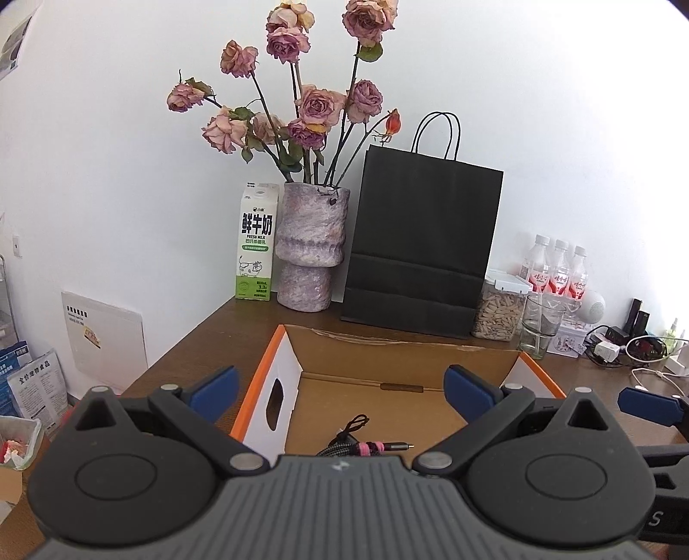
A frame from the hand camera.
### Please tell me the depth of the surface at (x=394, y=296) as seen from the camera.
0.580 m

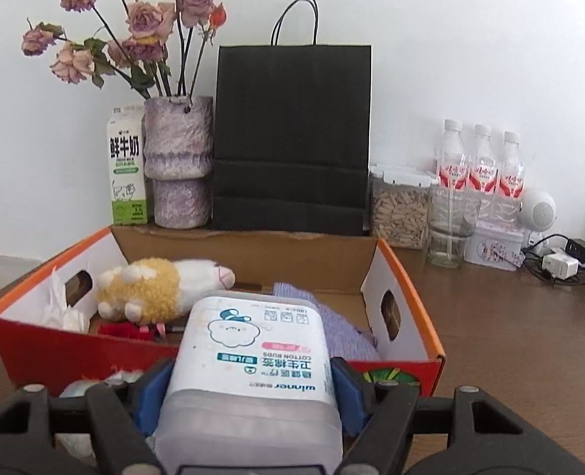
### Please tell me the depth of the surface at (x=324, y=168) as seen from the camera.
0.576 m

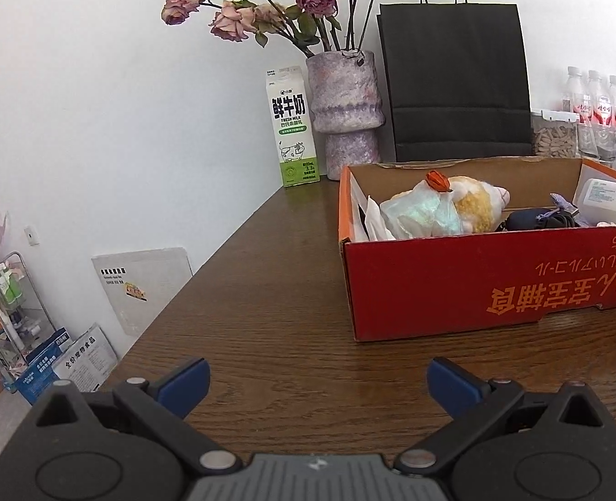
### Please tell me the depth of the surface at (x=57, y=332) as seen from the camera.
1.192 m

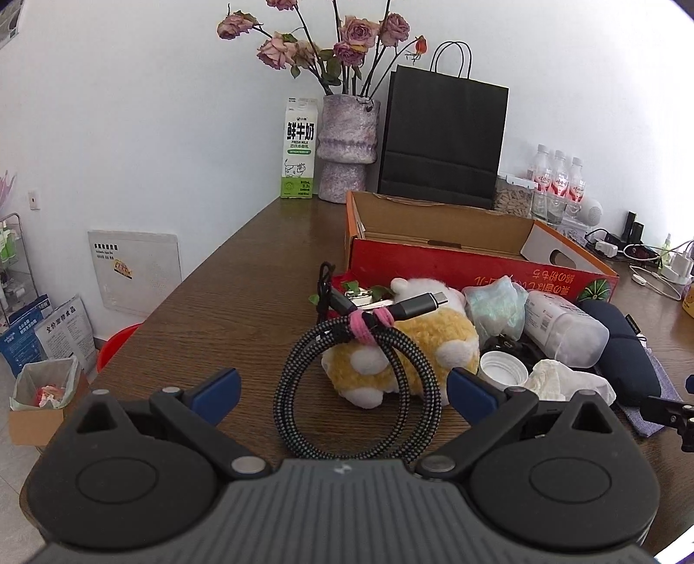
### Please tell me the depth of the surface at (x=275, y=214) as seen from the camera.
0.573 m

